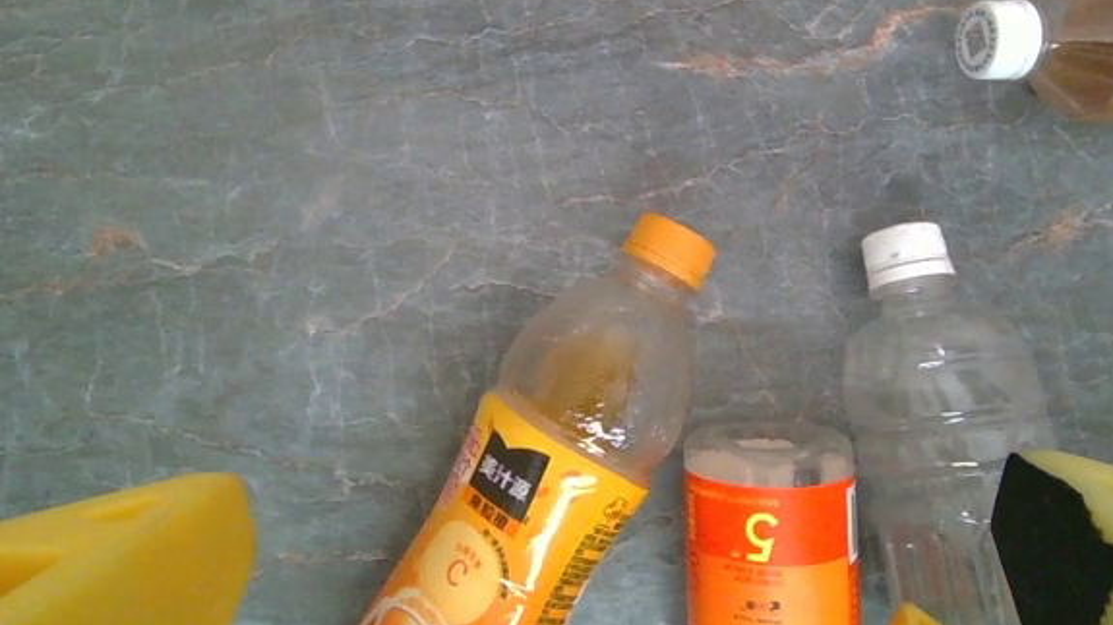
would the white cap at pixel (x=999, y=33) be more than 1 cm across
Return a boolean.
true
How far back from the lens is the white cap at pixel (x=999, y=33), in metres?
0.278 m
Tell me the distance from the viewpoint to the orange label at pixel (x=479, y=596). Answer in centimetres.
22.2 cm
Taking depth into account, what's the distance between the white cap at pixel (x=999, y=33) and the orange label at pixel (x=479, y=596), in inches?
10.3 in
